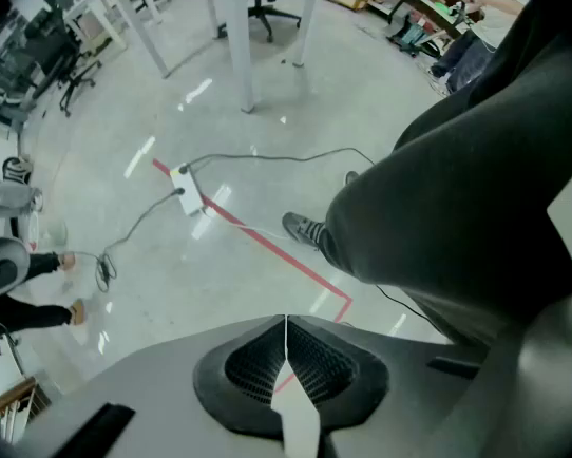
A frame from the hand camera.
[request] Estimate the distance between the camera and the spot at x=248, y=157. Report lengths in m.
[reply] 0.792 m
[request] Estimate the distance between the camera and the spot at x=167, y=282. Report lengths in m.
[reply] 0.743 m
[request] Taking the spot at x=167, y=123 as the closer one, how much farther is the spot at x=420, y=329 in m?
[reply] 0.149 m
